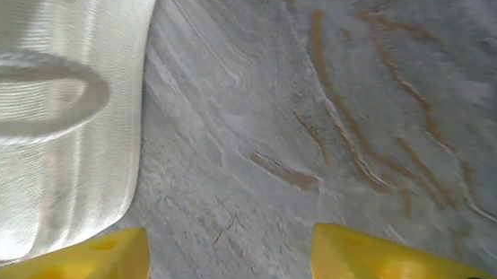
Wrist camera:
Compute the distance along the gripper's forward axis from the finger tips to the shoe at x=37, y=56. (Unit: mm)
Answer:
Something like 13 mm.
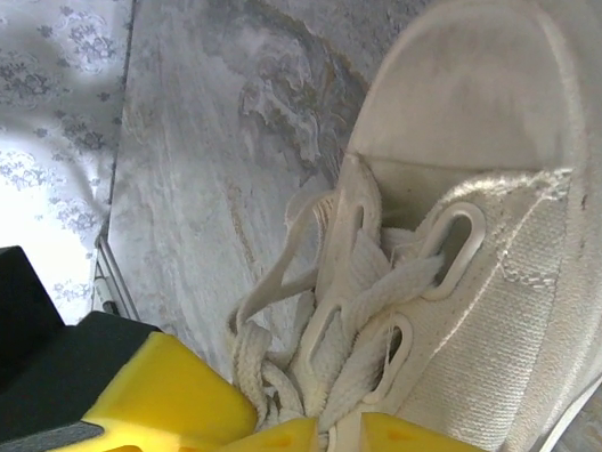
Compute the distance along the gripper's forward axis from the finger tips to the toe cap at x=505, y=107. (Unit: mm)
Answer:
Something like 28 mm.
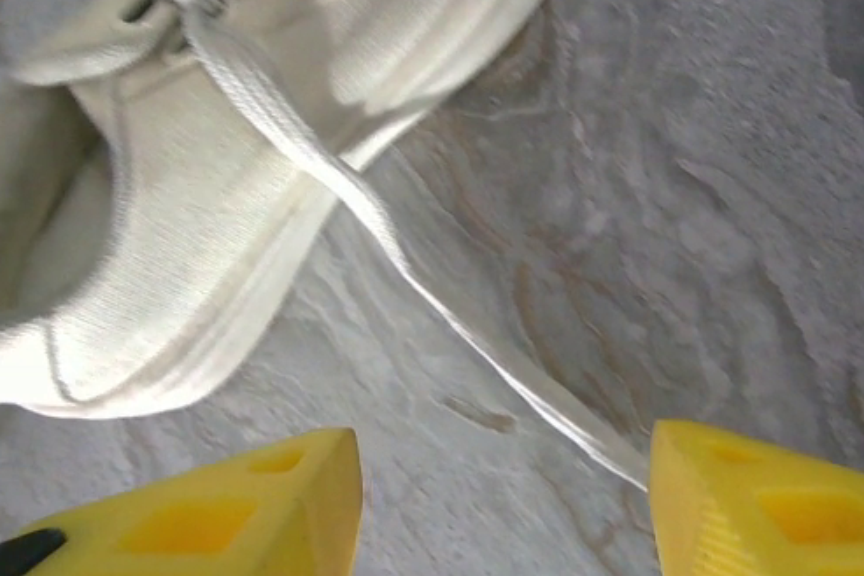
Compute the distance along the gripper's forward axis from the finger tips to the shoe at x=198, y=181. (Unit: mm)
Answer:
Something like 87 mm.
